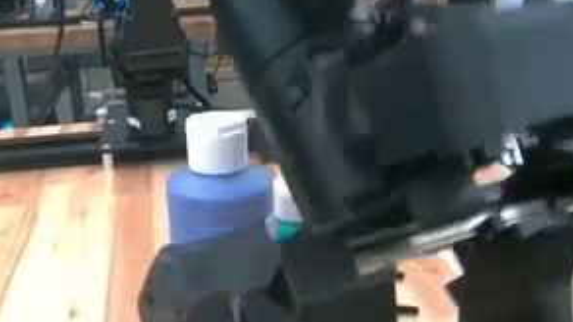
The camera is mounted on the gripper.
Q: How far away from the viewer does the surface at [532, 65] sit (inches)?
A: 7.0
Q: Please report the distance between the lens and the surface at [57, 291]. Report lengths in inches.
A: 17.7
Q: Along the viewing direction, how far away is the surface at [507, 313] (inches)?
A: 9.0
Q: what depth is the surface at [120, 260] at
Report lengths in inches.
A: 19.5
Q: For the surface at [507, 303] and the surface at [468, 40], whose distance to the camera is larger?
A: surface at [507, 303]
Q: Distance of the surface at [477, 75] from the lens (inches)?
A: 6.7
